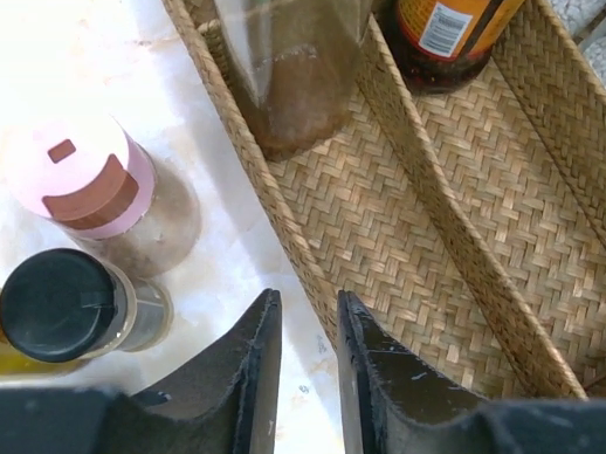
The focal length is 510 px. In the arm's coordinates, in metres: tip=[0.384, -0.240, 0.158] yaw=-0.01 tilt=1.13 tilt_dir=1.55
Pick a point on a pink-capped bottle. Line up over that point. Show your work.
Pink-capped bottle: pixel (83, 178)
Where the gripper would land: (301, 334)
Offset right in the image ≈ -0.082 m
Offset up in the image ≈ 0.049 m
Image right, in the arm's axes = (cos(yaw), sin(yaw)) = (cos(-0.01), sin(-0.01)) = (1.000, -0.010)
Image up, in the arm's axes = (-sin(yaw), cos(yaw)) = (0.010, 1.000)
Move = offset right × image right + offset up × image up = -0.082 × (1.000, -0.010) + 0.049 × (0.010, 1.000) = (-0.082, 0.050) m
Target = tip + move = (0.384, -0.240) + (-0.082, 0.050) = (0.302, -0.190) m
Length of the move = √((-0.082)² + 0.050²) = 0.096 m
Already lined up (within 0.02 m)? 0.096 ≥ 0.02, so no
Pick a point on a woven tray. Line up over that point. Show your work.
Woven tray: pixel (590, 263)
Where the gripper would land: (301, 334)
Offset right in the image ≈ 0.168 m
Offset up in the image ≈ 0.041 m
Image right, in the arm's axes = (cos(yaw), sin(yaw)) = (cos(-0.01), sin(-0.01)) = (1.000, -0.010)
Image up, in the arm's axes = (-sin(yaw), cos(yaw)) = (0.010, 1.000)
Move = offset right × image right + offset up × image up = 0.168 × (1.000, -0.010) + 0.041 × (0.010, 1.000) = (0.168, 0.039) m
Target = tip + move = (0.384, -0.240) + (0.168, 0.039) = (0.552, -0.201) m
Length of the move = √(0.168² + 0.039²) = 0.172 m
Already lined up (within 0.02 m)? 0.172 ≥ 0.02, so no
